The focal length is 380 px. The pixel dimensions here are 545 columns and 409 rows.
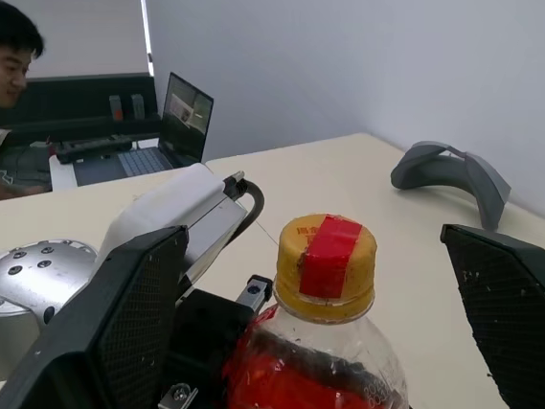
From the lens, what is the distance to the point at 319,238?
10.1cm

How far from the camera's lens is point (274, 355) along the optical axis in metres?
0.115

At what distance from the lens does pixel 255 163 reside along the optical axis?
0.688 meters

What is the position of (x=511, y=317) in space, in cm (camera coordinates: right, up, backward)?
(4.7, -2.2, -7.3)

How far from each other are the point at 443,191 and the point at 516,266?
58.7 cm

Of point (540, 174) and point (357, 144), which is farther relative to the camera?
point (357, 144)

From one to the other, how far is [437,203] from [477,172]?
0.310 feet

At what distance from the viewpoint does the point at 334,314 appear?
10.2 centimetres

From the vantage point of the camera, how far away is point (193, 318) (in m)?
0.149

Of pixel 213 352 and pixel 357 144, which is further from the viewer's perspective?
pixel 357 144

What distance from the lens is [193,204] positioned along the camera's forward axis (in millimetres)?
117

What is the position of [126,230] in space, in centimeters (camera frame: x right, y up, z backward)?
(-4.1, -0.7, -10.6)

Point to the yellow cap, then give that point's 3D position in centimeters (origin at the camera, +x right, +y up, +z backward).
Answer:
(326, 262), at (1.3, -1.5, -9.5)

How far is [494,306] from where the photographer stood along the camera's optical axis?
79 mm

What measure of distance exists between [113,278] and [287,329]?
0.059 meters

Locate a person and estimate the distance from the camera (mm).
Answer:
(0, 67), 890 mm

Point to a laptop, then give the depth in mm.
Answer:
(182, 115), 909 mm

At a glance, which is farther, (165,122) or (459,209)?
(165,122)

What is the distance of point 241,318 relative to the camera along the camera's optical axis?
0.489 feet

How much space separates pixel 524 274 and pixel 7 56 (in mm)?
1124
